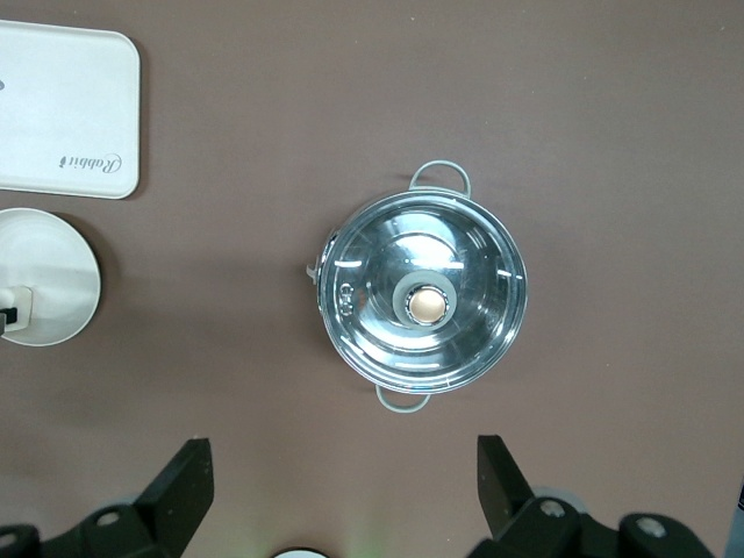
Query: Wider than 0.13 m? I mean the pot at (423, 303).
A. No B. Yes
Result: B
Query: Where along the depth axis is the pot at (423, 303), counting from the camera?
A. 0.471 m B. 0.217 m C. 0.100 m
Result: A
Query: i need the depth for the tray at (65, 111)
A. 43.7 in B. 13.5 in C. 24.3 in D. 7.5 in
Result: C
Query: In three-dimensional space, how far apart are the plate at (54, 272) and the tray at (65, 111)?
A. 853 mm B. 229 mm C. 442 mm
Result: B
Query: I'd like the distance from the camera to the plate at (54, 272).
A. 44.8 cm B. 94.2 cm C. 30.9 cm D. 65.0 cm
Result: D
